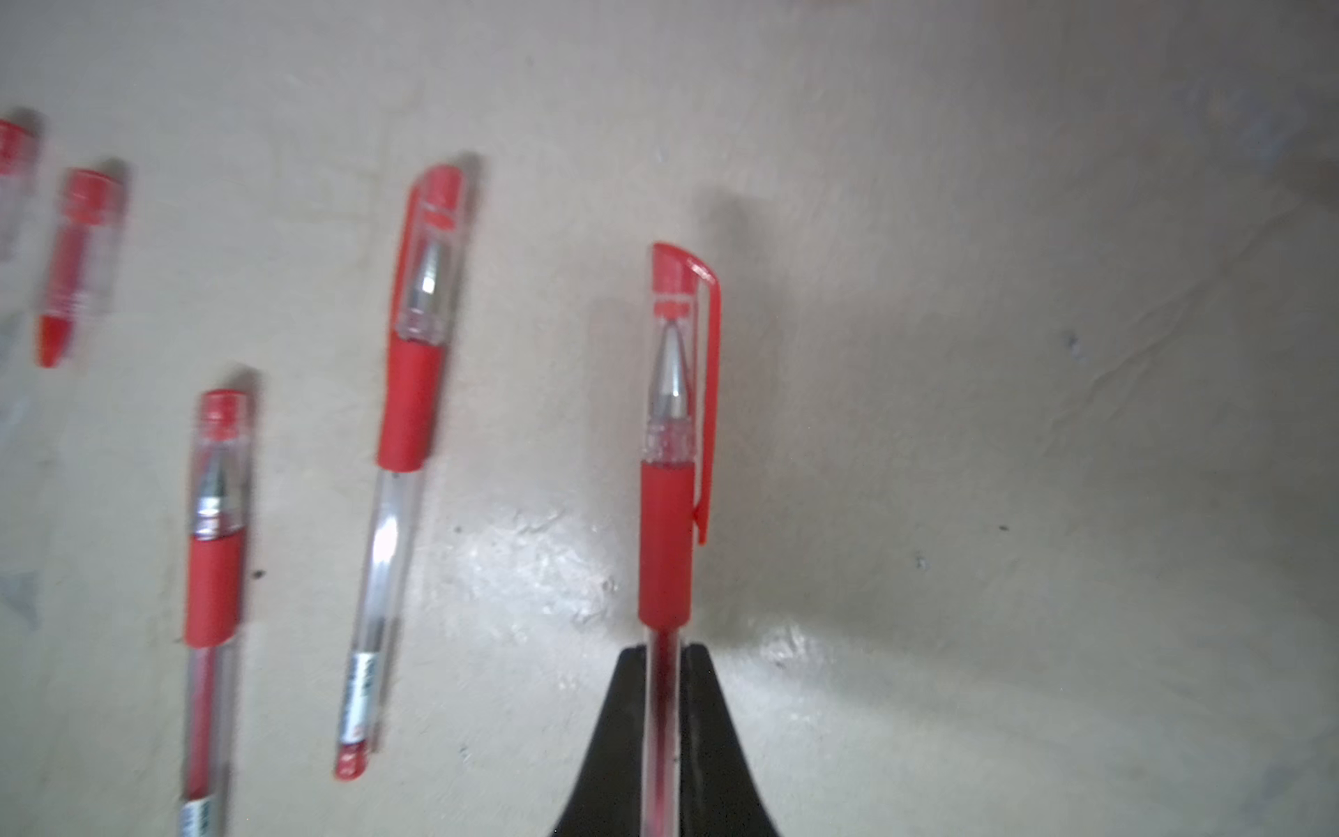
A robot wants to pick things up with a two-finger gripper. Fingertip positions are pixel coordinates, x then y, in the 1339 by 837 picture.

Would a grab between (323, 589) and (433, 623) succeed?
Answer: No

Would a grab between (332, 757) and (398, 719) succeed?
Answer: No

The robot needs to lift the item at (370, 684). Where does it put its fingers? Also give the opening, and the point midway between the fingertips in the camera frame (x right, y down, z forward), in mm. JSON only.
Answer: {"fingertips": [[317, 683], [425, 712]], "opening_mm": 32, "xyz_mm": [-80, 73, 129]}

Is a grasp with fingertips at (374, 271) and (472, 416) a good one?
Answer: No

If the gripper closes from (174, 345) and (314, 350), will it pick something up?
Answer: No

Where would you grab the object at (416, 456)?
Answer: [[348, 342], [501, 345]]

